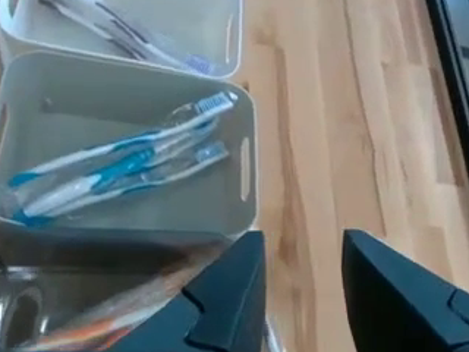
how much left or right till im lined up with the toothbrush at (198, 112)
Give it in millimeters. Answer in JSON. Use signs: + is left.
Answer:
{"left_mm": 69}
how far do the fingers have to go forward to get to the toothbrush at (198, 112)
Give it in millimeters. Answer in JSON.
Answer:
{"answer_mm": 292}
